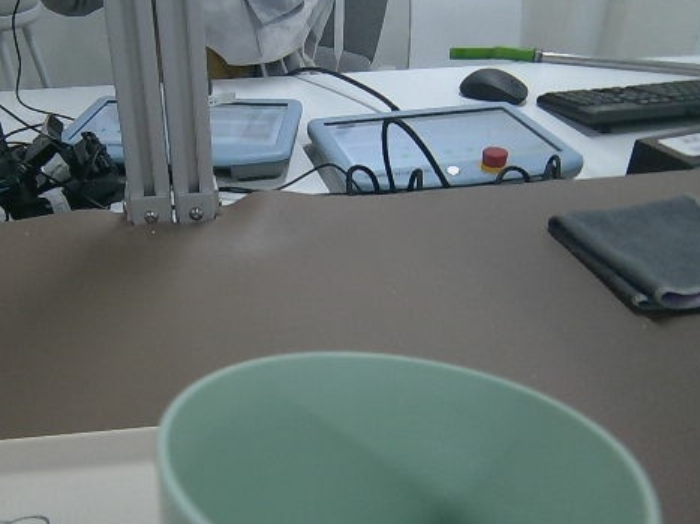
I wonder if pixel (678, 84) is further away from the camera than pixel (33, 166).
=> yes
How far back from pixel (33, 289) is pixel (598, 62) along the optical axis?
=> Just about 906mm.
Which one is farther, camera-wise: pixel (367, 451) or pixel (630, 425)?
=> Pixel (630, 425), by depth.
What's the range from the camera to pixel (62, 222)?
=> Depth: 518mm.
